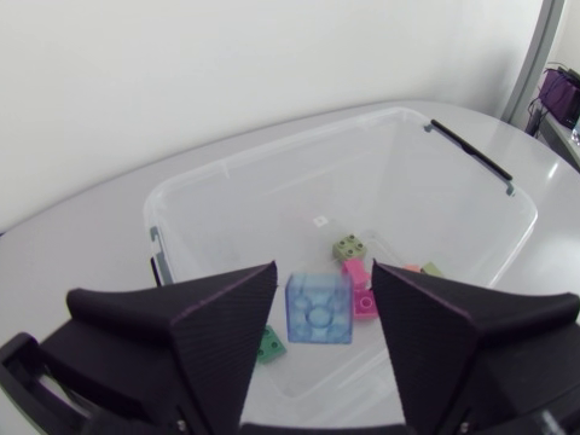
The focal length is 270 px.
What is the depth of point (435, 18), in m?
0.585
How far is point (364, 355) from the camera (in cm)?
26.4
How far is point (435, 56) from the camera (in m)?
0.687
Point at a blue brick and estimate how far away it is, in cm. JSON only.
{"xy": [319, 322], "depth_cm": 9.9}
